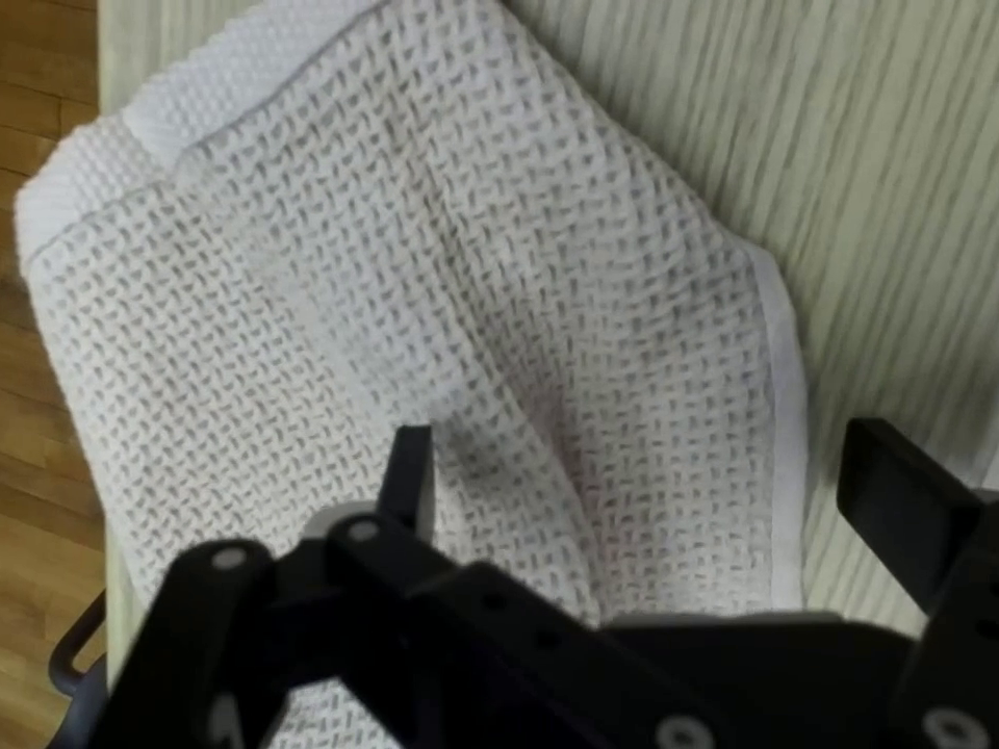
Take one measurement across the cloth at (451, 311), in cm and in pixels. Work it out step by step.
Actual size ≈ 17.3 cm
Endpoints: (35, 311), (790, 311)
Size in the image = 790 − 35 = 755 px
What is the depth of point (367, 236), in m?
0.15
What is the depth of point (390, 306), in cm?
15.4
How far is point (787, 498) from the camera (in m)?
0.16
